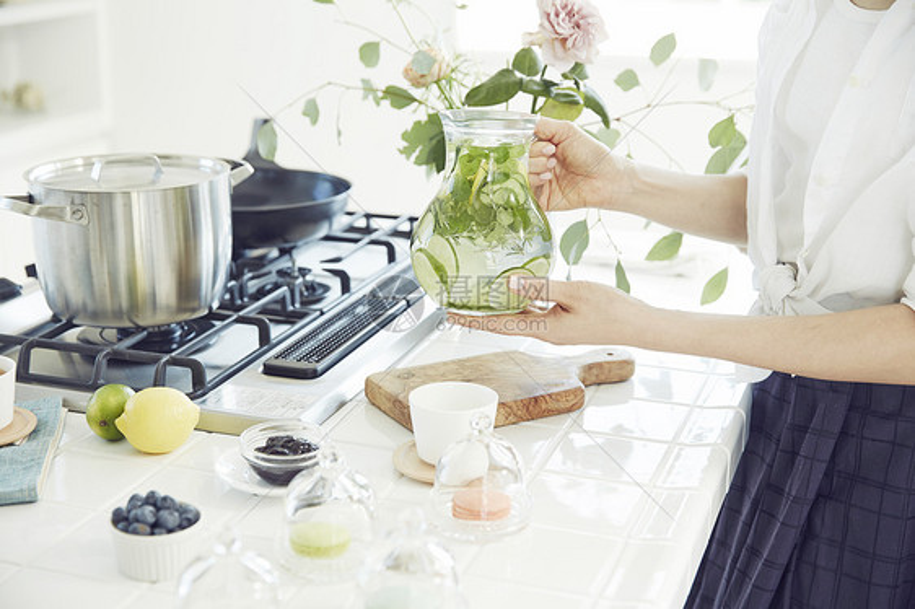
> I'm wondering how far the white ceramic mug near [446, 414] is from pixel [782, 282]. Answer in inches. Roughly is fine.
Around 17in, point to point.
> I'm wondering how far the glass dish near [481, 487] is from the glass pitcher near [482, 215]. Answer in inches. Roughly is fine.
Around 11in, point to point.
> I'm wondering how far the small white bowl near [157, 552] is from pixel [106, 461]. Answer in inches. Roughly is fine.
Around 10in, point to point.
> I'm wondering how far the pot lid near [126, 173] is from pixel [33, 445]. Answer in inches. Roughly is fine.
Around 15in, point to point.
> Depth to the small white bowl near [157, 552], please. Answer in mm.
1479mm.
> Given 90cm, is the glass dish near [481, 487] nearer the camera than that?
No.
